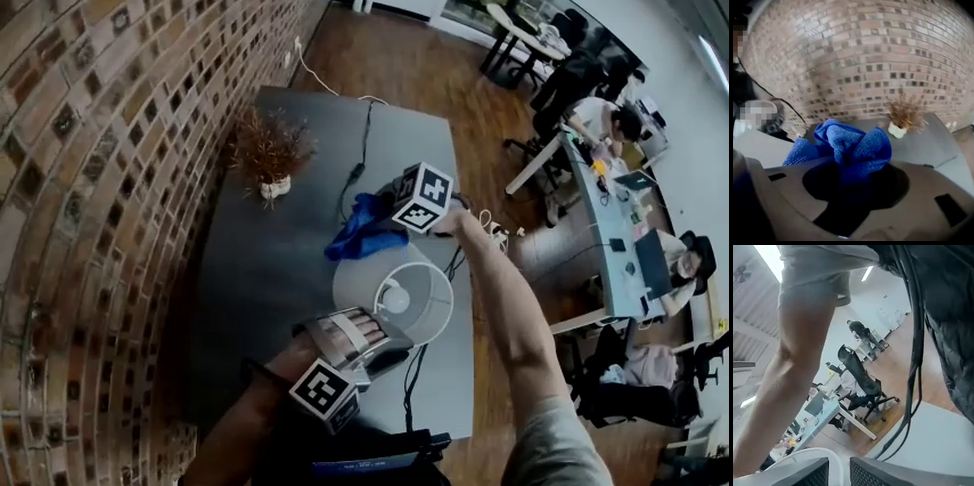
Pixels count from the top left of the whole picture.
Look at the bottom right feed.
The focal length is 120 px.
(1) How far is the spot at pixel (767,321) from me, looking through this camera?
Solution: 8.2 ft
(2) How far is the spot at pixel (846,435) from me, looking through this camera?
Solution: 6.5 ft
(3) How far is the spot at pixel (753,351) from me, looking through this camera?
Solution: 8.7 ft
